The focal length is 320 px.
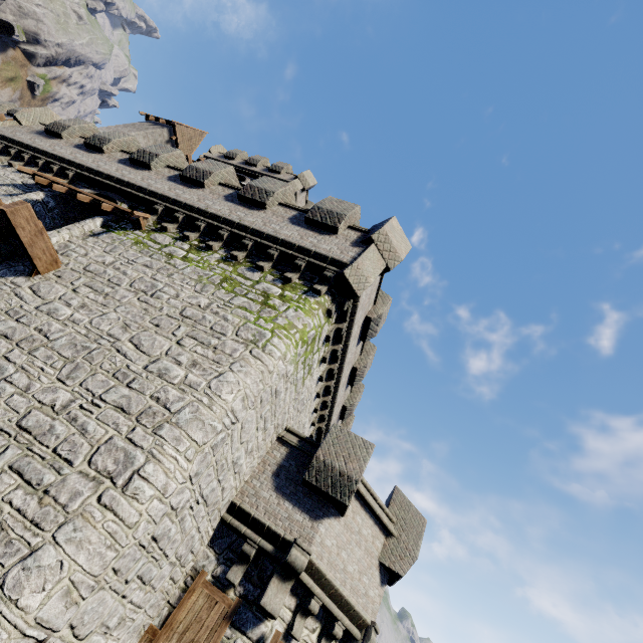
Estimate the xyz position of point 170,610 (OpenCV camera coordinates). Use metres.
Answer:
(-3.30, 6.30, 7.02)

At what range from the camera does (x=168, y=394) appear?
6.30 m

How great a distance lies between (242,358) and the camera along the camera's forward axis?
7.19m

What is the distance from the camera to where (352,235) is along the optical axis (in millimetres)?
11227

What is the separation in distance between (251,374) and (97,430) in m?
2.87

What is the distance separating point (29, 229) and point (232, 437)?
723 cm

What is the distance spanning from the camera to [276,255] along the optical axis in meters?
10.1

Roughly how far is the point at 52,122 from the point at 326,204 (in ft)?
50.3

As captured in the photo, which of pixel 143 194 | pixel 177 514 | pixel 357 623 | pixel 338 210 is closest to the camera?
pixel 177 514

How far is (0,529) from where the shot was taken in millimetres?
4438

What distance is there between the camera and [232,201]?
1231cm

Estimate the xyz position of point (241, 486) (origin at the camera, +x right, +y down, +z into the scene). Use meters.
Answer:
(-2.13, 4.40, 8.55)

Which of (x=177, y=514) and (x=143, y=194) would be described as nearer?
(x=177, y=514)

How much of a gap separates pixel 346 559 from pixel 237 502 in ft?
10.6

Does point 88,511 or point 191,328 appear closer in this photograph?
point 88,511

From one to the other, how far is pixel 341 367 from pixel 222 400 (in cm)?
650

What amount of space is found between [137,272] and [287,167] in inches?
924

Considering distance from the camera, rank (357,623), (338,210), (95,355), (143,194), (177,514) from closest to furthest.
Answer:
1. (177,514)
2. (95,355)
3. (357,623)
4. (338,210)
5. (143,194)

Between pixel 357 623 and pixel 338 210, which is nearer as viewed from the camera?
pixel 357 623

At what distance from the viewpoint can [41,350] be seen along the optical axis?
22.2ft

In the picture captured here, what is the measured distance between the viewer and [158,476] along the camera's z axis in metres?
5.30

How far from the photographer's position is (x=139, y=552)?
5.25m

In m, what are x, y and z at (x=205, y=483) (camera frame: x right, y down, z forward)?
(-2.34, 3.27, 6.47)
